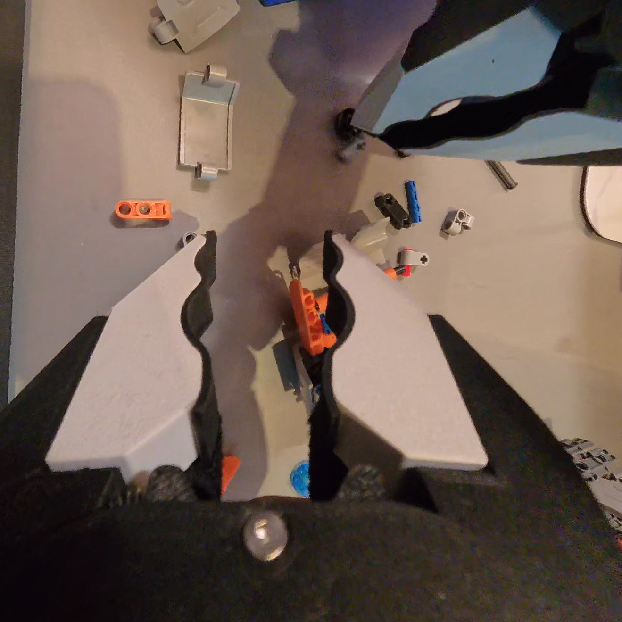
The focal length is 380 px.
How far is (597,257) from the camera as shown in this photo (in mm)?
298

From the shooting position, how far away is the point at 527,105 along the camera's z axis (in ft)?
0.423

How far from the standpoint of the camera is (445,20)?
99 millimetres

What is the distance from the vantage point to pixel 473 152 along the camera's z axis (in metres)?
0.155

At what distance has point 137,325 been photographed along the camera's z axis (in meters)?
0.085

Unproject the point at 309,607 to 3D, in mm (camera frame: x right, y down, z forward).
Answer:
(-1, 33, 48)

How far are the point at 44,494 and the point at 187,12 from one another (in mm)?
178

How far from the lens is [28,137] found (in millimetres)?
135

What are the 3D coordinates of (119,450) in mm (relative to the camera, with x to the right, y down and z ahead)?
(-32, 22, 62)

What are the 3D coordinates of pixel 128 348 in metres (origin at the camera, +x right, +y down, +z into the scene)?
(-0.040, 0.007, 0.079)

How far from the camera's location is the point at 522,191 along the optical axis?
25.9 cm

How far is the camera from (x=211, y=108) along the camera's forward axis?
0.537 feet

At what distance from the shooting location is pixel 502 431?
0.074 meters
